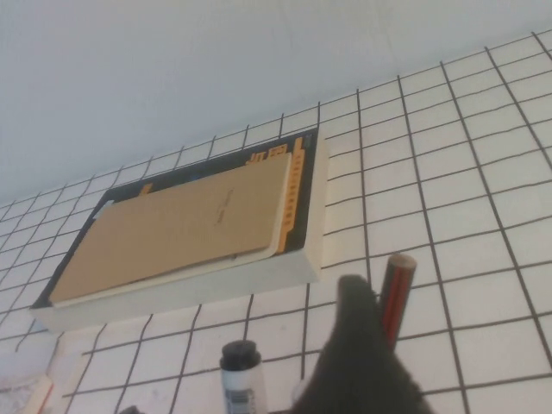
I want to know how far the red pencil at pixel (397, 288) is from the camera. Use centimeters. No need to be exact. approx. 14 cm
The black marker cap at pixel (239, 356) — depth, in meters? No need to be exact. approx. 0.19 m
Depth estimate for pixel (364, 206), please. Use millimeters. approx. 450 mm
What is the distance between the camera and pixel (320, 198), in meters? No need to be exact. approx. 0.46 m
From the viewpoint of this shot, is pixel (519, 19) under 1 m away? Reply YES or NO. YES
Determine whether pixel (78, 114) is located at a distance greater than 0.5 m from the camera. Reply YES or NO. YES
